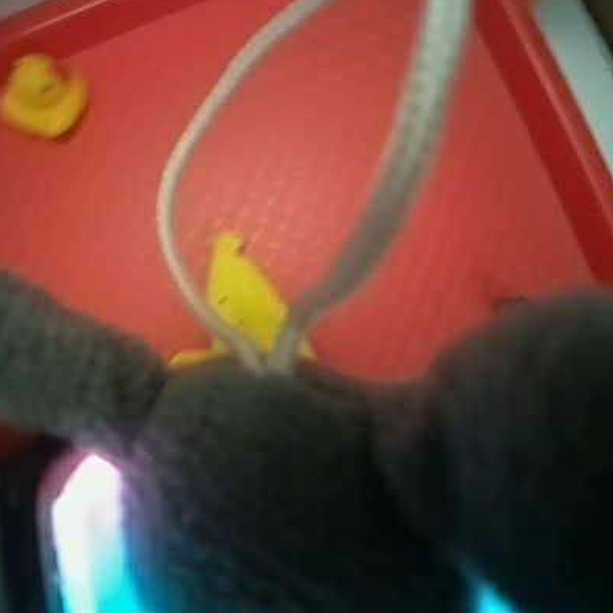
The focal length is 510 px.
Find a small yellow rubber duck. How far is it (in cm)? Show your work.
Pixel: (42, 102)
Edges: (8, 82), (81, 112)
Apparent size = √((81 − 8)² + (112 − 82)²) = 79 px
Real size ≈ 3.1 cm
Distance = focal length × real size / apparent size = 510 × 3.1 / 79 = 20.0 cm
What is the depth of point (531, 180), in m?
0.219
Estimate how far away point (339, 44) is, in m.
0.219
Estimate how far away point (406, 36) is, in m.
0.220
